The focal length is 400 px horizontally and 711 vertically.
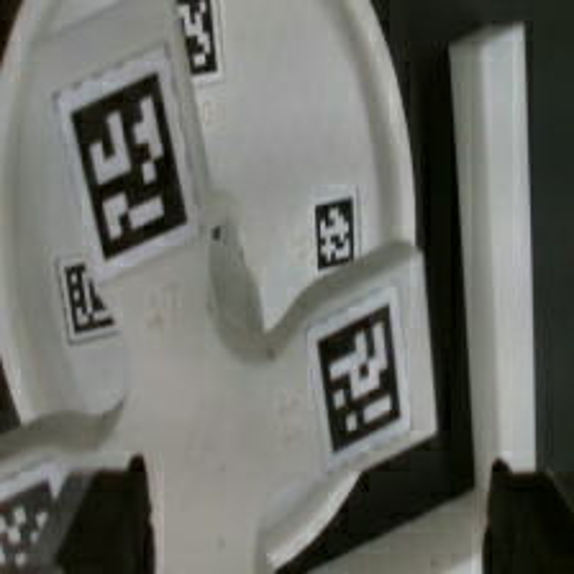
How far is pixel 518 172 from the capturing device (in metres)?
0.189

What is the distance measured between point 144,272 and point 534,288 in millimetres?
226

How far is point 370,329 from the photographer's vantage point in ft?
0.345

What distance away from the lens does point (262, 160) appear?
200mm

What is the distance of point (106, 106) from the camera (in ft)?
0.289

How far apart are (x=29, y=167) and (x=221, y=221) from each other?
0.088 metres

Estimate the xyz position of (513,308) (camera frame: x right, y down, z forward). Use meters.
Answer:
(0.111, 0.007, 0.202)

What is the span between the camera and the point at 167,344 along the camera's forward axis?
0.099m

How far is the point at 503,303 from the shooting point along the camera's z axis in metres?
0.201

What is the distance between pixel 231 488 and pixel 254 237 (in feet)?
0.356

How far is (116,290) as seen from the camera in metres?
0.095

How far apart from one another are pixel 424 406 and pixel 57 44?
0.101 meters

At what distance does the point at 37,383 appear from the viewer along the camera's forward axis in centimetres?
20.0

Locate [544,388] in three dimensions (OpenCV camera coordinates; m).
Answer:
(0.155, 0.037, 0.249)

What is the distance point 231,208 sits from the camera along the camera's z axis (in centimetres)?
20.2

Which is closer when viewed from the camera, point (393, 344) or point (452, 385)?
point (393, 344)

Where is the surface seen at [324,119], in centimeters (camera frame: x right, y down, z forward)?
(1.6, -4.5, 20.0)

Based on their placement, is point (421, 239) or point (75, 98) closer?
point (75, 98)

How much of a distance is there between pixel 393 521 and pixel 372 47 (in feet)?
0.526

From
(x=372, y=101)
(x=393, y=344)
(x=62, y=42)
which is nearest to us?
(x=62, y=42)

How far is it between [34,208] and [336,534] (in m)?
0.192

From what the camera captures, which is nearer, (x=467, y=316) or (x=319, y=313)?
(x=319, y=313)

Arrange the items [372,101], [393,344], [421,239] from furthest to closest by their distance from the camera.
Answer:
[421,239]
[372,101]
[393,344]
